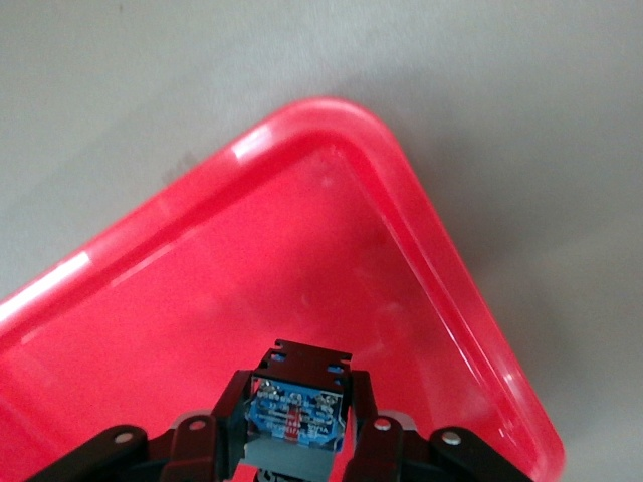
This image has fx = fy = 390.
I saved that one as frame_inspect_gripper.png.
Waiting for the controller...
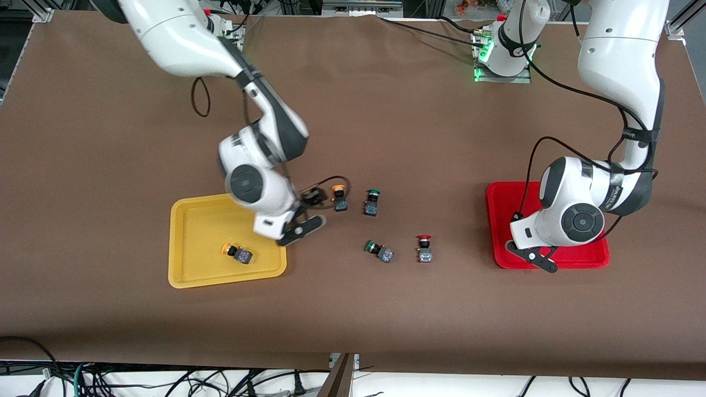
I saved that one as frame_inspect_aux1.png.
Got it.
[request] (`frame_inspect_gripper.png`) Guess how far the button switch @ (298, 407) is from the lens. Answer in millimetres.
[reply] It's 136 mm away.
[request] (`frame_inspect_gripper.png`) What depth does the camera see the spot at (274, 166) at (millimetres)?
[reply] I'd say 192 mm.
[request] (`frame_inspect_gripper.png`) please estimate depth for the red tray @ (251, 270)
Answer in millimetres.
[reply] 217 mm or so.
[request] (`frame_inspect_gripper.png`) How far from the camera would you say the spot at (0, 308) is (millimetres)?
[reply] I'd say 214 mm.
